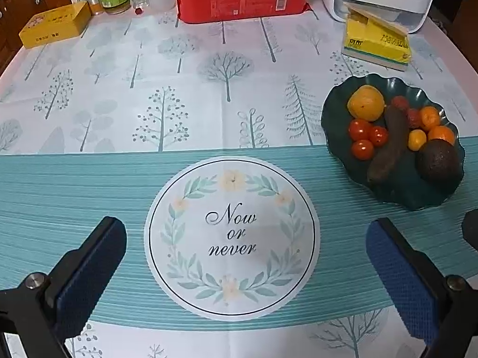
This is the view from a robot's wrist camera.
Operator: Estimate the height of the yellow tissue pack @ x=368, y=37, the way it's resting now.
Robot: ~6.6 cm.
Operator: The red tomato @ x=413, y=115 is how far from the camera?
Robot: ~37.7 cm.
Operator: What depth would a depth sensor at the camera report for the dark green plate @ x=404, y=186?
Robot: ~33.7 cm.
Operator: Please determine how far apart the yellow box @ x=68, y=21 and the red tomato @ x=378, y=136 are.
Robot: ~65.9 cm.
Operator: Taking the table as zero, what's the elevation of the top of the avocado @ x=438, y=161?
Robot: ~5.9 cm.
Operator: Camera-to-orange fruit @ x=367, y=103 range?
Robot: ~37.2 cm.
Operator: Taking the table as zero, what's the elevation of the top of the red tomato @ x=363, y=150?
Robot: ~2.9 cm.
